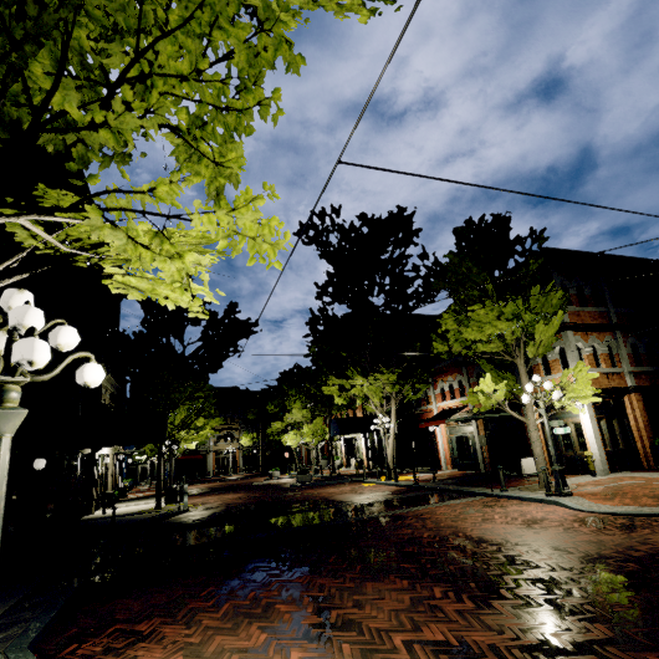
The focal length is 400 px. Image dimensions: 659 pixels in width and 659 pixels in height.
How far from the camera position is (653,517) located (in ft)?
28.8

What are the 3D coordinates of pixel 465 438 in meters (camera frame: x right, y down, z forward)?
(8.80, 7.05, 25.31)

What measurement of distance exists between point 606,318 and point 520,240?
6.04m

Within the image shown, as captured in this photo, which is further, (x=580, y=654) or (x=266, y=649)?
(x=266, y=649)

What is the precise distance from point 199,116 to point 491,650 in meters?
5.39

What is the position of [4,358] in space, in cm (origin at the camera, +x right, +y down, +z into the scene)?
(-277, 25, 344)

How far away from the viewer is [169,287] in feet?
5.53

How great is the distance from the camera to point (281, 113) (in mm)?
1591

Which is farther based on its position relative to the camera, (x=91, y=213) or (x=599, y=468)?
(x=599, y=468)

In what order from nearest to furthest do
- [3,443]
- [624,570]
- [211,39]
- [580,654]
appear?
[211,39]
[3,443]
[580,654]
[624,570]

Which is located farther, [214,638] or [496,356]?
[496,356]

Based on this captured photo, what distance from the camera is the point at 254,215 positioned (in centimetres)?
172

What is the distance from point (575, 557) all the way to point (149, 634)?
681 cm

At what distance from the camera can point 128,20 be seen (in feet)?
4.12

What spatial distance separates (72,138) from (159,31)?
1.66ft

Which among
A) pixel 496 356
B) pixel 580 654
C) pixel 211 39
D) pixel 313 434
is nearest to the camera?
pixel 211 39

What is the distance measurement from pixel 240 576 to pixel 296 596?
6.05 feet

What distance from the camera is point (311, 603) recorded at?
5.85 meters

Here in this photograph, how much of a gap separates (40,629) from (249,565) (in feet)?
12.0

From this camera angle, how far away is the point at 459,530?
30.8 ft

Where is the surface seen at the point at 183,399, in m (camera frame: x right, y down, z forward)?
(-7.95, 3.87, 21.78)

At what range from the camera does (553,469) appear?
11811mm

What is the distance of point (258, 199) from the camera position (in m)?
1.70
